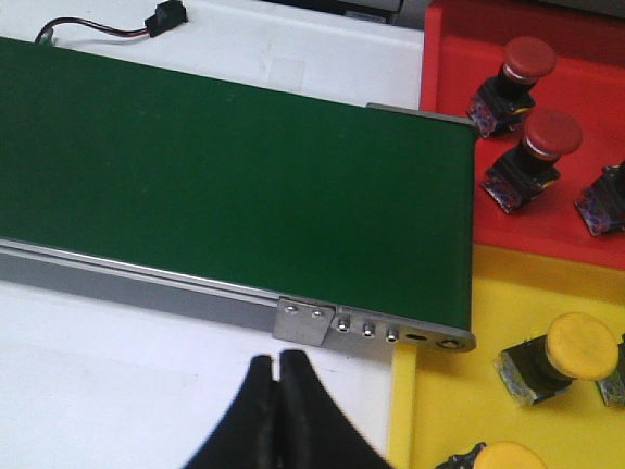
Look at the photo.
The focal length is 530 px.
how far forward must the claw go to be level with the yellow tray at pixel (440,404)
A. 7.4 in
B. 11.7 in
A.
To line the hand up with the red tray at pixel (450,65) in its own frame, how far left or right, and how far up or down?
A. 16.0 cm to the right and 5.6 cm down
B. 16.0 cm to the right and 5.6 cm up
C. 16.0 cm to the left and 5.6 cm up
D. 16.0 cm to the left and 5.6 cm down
B.
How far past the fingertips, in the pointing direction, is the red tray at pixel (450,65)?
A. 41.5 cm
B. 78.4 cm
A.
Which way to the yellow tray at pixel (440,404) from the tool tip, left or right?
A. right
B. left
A.
